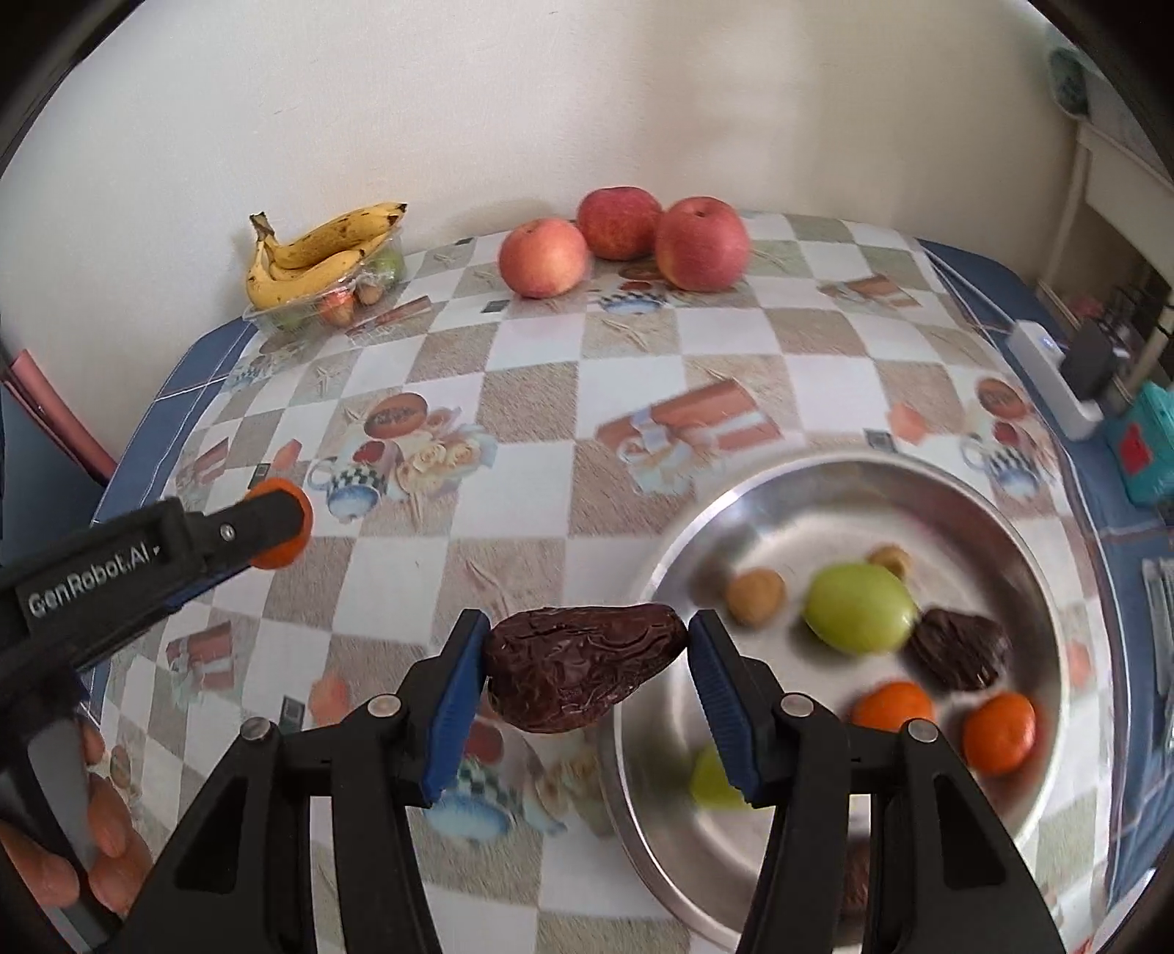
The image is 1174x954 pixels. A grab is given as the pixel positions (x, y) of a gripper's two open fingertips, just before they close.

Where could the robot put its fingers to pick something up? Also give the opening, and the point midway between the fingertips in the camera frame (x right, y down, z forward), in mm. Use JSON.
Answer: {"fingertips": [[820, 702], [872, 548]], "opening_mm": 80, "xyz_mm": [121, 53, 174]}

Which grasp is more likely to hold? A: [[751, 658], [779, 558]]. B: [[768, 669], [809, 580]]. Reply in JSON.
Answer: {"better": "A", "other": "slips"}

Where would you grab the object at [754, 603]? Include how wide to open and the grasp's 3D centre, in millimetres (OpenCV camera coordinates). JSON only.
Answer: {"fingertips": [[750, 641], [753, 566]], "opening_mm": 36, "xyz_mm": [76, 45, 191]}

